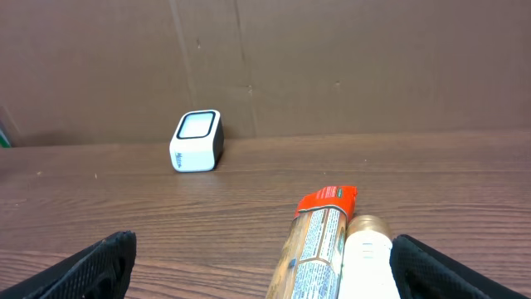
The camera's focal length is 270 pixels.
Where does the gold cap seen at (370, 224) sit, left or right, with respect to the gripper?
Going by the photo, right.
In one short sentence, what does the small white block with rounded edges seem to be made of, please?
It seems to be made of smooth, hard plastic.
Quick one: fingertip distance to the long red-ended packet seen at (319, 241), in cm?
18.3 cm in a straight line.
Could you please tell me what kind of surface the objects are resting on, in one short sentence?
They are resting on a brown surface with a wood-grain look.
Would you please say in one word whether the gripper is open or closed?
Open
